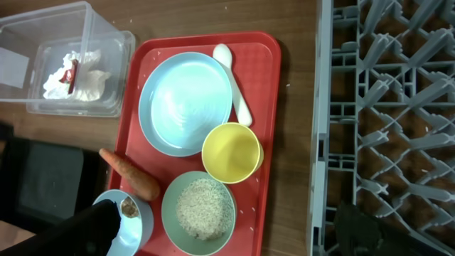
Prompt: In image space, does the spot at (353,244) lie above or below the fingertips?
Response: The spot at (353,244) appears below the fingertips in the picture.

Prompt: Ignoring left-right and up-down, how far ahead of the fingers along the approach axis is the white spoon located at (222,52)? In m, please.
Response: Around 0.343 metres forward.

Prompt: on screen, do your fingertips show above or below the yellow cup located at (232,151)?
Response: In the photo, the fingertips are below the yellow cup located at (232,151).

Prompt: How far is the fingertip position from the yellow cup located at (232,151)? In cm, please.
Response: I'd put it at 26.7 centimetres.

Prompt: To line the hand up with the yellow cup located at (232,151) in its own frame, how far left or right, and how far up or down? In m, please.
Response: You'd move 0.011 metres right and 0.113 metres down.

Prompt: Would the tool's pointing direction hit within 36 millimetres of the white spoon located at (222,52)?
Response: yes

